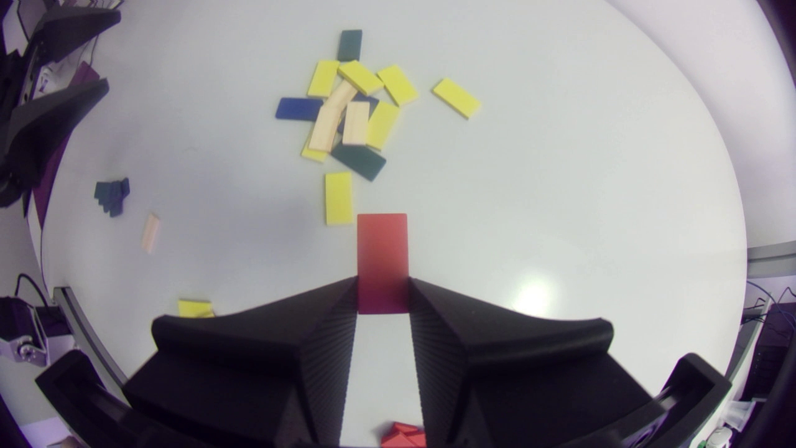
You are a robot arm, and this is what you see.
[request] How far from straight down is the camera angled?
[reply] 7°.
